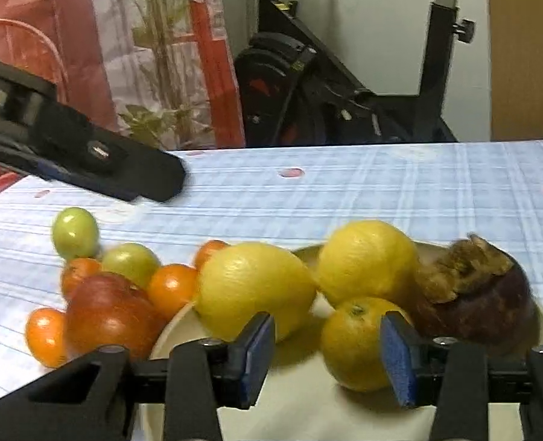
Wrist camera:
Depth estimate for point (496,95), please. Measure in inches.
Close to 21.4 inches.
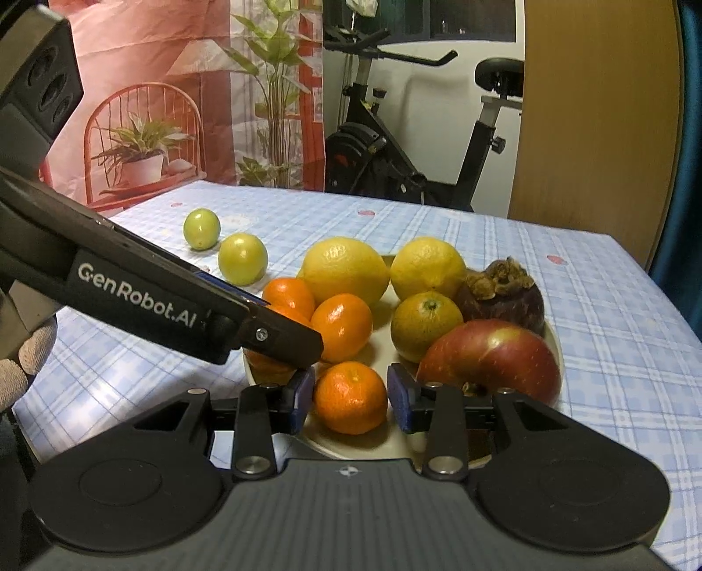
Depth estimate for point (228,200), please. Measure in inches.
Close to 20.6 inches.
